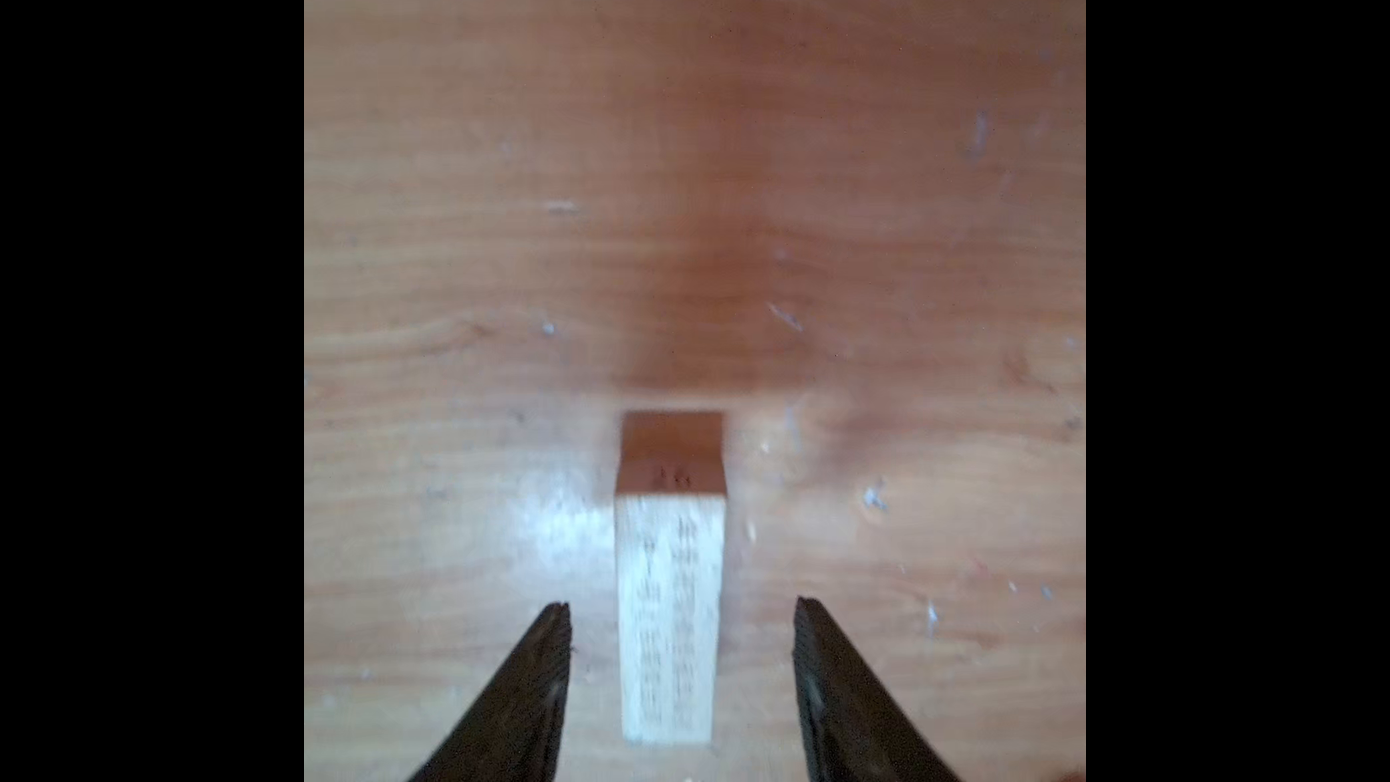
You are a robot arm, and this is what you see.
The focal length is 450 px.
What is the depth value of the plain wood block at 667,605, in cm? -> approximately 10.4 cm
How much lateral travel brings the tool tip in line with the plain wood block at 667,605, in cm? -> left 0.5 cm
